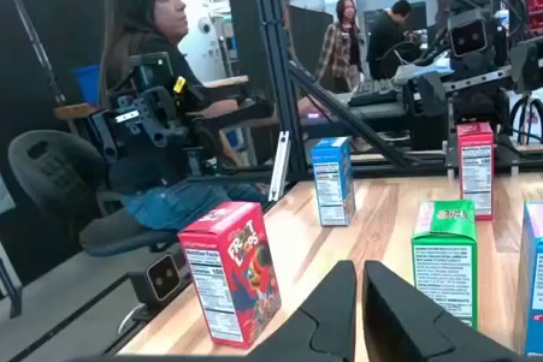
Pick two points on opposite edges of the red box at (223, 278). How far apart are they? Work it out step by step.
Real size ≈ 7.7 cm
Edges: (196, 285), (273, 266)
Apparent size = sqrt((273 - 196)^2 + (285 - 266)^2) = 79 px
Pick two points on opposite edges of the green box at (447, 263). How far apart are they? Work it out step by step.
Real size ≈ 4.0 cm
Edges: (413, 265), (476, 263)
Apparent size = sqrt((476 - 413)^2 + (265 - 263)^2) = 63 px
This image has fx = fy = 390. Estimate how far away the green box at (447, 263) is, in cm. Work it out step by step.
Distance = focal length * real size / apparent size = 390 * 4.0 / 63 = 24.8 cm
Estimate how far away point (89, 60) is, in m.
2.396
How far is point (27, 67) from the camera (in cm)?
211.6
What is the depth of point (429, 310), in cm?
7.4
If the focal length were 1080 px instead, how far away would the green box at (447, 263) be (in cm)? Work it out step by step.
Distance = focal length * real size / apparent size = 1080 * 4.0 / 63 = 68.6 cm
